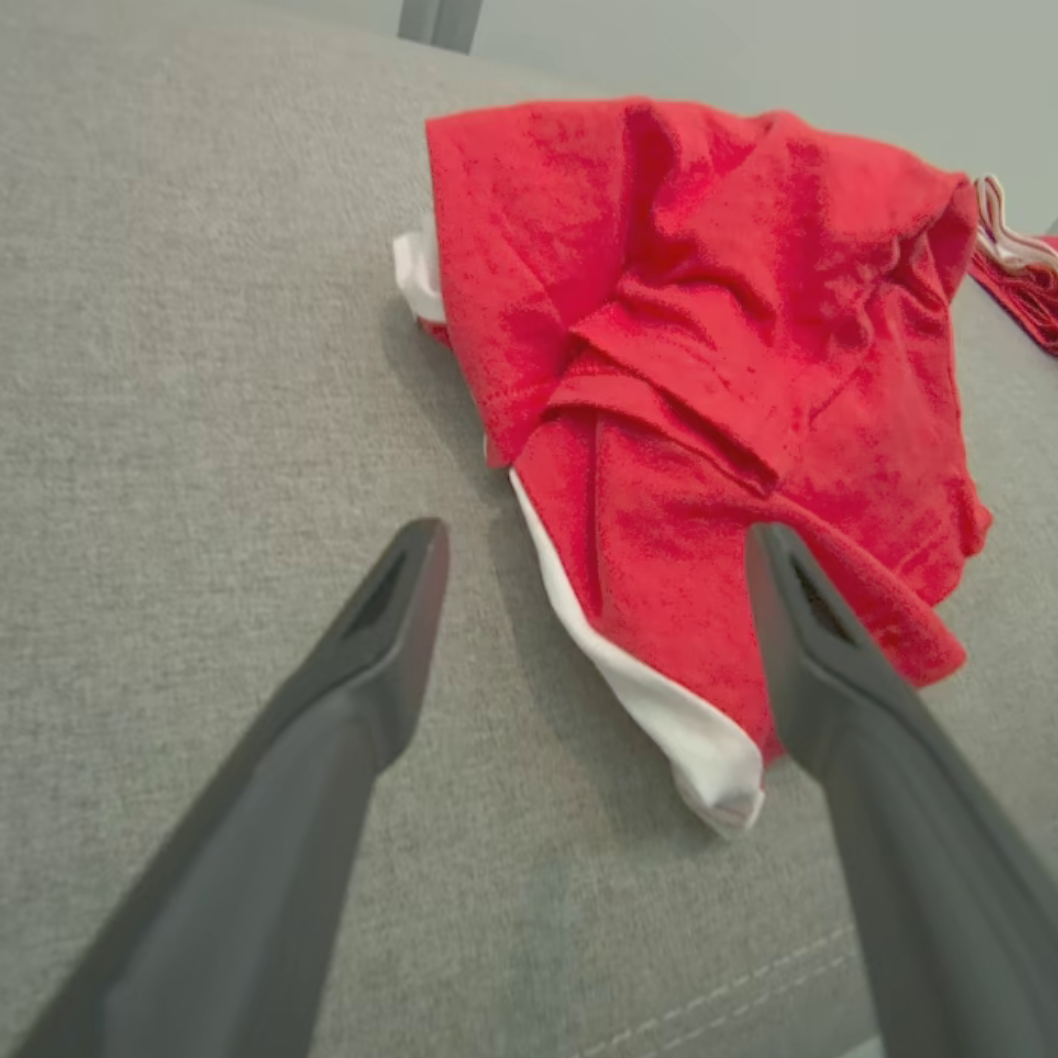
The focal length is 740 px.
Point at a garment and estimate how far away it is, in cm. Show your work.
Pixel: (716, 364)
Edges: (680, 106), (709, 820)
Size in pixels = sqrt((709 - 680)^2 + (820 - 106)^2) = 715 px
Real size ≈ 17.4 cm
Distance = focal length * real size / size in pixels = 740 * 17.4 / 715 = 18.0 cm
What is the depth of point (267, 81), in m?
0.300
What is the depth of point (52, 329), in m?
0.180
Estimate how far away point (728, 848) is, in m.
0.177
